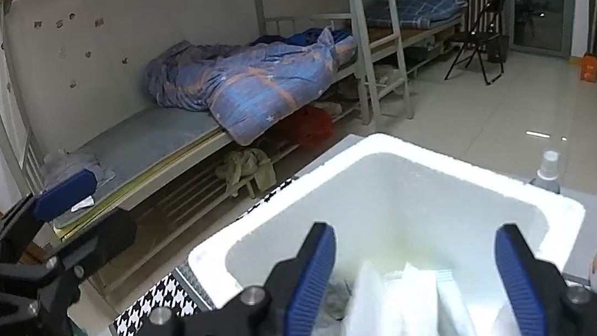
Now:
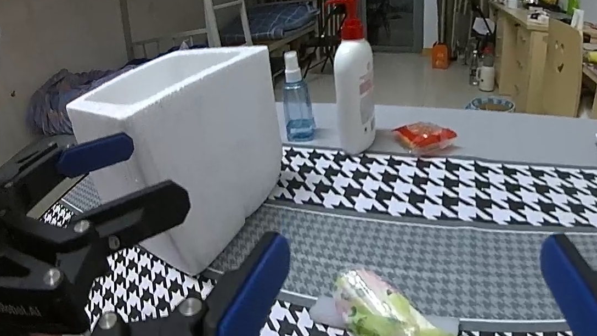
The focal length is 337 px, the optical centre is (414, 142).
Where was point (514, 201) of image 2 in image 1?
out of view
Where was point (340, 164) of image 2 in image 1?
hidden
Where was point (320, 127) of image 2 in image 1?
hidden
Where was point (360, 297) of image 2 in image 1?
out of view
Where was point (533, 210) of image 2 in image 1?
out of view
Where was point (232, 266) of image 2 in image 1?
out of view
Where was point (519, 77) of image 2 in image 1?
out of view
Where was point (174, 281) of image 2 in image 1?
out of view
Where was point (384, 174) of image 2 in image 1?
out of view
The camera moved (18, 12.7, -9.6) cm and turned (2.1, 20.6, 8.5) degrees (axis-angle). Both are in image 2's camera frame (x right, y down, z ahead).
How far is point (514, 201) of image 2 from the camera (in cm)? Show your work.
Match in image 1: out of view, so can't triangulate
Depth ≈ 33.9 cm
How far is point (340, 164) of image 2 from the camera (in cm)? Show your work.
Match in image 1: hidden, so can't triangulate
Depth ≈ 40.1 cm
